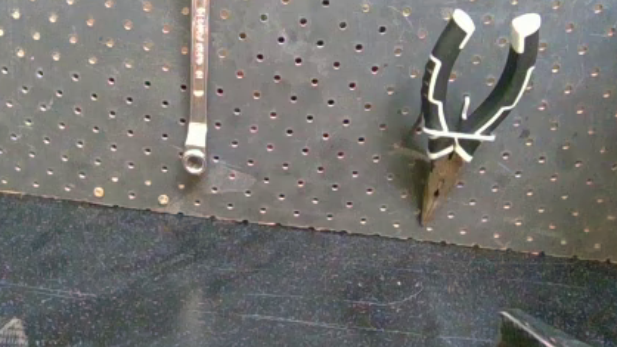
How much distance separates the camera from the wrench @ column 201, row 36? 308 mm
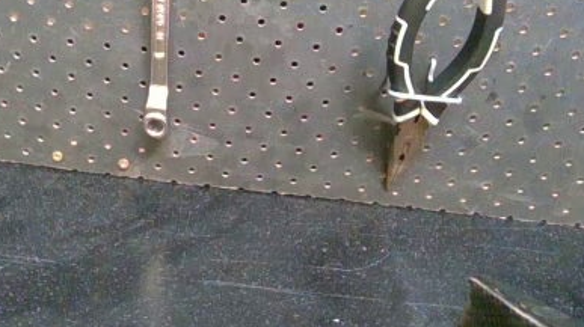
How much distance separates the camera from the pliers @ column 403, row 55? 299 mm
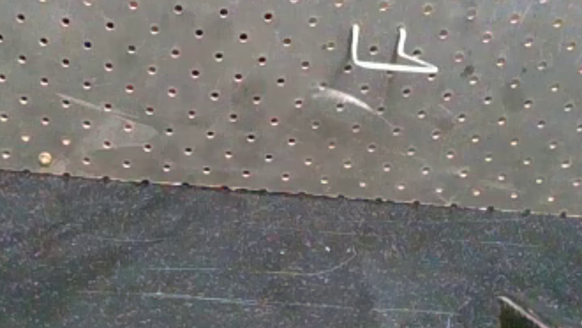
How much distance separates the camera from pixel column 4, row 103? 332 mm
